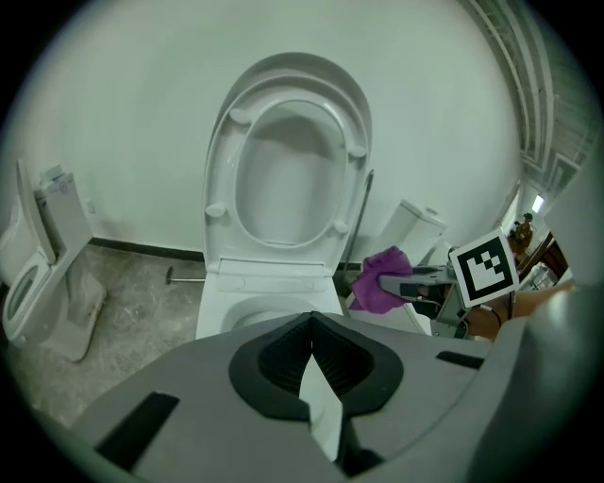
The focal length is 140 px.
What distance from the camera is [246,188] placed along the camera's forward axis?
1.064 ft

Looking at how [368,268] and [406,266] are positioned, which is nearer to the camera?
[406,266]

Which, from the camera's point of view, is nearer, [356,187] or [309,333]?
[309,333]

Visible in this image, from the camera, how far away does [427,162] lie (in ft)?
2.207

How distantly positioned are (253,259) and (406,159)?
922 mm

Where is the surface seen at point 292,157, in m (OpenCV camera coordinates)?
(-0.036, -0.203, 0.315)

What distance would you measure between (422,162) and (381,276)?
0.916m

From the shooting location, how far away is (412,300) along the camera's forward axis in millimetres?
167

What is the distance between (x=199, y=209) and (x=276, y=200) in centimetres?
54.8

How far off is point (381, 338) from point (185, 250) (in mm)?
1066

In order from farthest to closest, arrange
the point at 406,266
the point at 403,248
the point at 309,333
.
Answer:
1. the point at 403,248
2. the point at 406,266
3. the point at 309,333

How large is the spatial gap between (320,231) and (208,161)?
0.302 metres

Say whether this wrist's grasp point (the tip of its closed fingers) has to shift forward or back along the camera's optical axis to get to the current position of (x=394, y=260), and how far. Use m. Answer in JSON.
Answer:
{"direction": "forward", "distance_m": 0.105}

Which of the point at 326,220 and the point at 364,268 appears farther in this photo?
the point at 326,220

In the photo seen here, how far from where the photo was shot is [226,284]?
1.083 feet

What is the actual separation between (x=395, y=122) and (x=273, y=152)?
26.78 inches

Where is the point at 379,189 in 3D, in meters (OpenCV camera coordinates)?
(0.421, -0.303, 0.752)

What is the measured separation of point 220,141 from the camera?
0.215 m

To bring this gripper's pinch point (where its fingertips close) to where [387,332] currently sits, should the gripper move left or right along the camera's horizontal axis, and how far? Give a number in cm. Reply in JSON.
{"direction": "right", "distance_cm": 4.0}

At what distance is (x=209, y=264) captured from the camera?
13.25 inches

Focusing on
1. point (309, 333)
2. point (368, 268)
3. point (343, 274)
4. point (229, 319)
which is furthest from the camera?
point (343, 274)

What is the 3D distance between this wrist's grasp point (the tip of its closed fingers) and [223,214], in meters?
0.282

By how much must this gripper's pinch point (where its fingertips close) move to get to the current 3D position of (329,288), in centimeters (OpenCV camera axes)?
(6.3, 9.3, 32.2)

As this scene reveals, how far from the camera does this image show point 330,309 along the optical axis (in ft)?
1.257

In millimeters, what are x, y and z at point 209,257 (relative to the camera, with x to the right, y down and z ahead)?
(-258, 42, 332)

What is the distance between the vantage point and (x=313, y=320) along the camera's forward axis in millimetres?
99

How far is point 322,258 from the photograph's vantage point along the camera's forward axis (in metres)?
0.450
